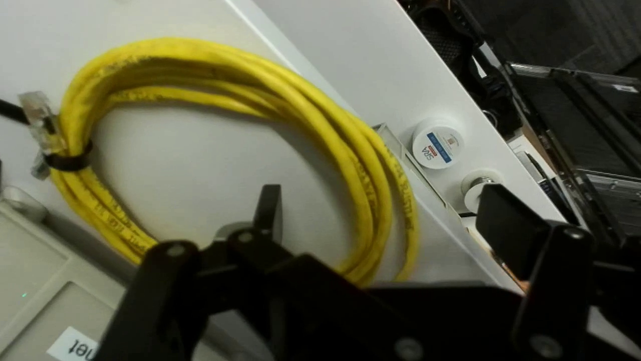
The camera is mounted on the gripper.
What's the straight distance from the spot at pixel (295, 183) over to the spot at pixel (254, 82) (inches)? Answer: 1.9
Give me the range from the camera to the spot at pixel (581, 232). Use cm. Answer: 11.9
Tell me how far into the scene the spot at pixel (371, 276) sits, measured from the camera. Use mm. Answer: 169
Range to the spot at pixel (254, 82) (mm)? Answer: 139
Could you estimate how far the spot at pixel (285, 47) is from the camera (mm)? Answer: 141
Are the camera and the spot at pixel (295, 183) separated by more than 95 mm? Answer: yep
